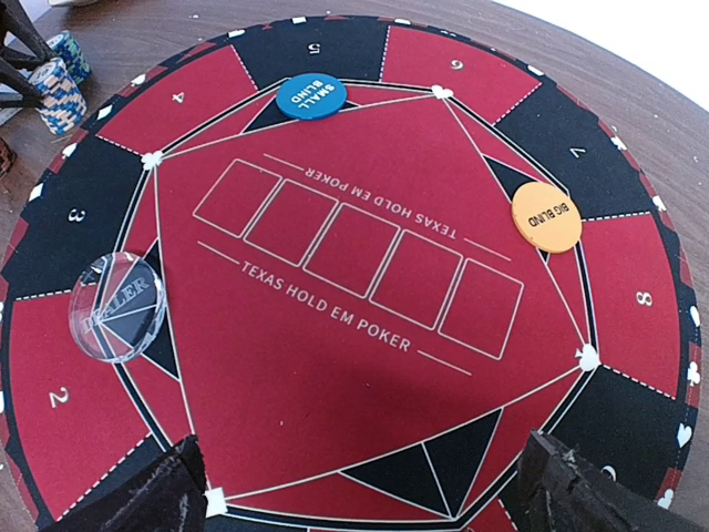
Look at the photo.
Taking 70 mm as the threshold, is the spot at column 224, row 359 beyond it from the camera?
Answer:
Yes.
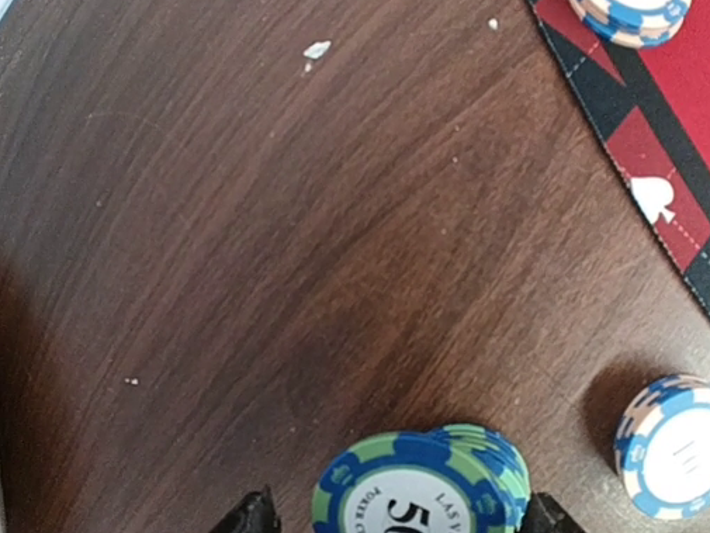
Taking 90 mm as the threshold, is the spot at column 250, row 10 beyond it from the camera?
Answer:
Yes.
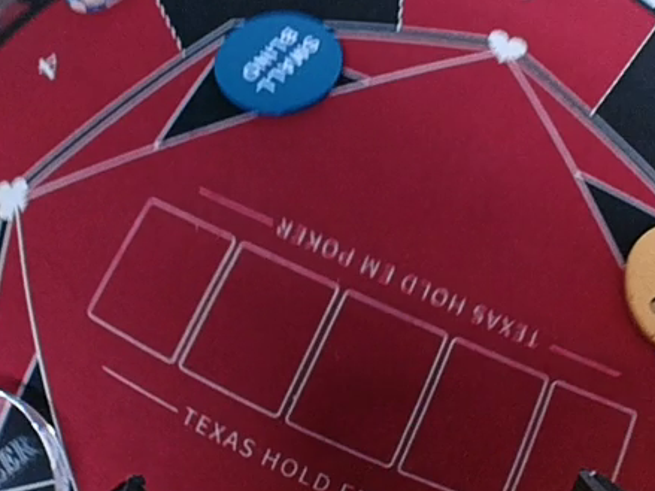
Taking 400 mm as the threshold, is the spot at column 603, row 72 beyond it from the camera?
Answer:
No.
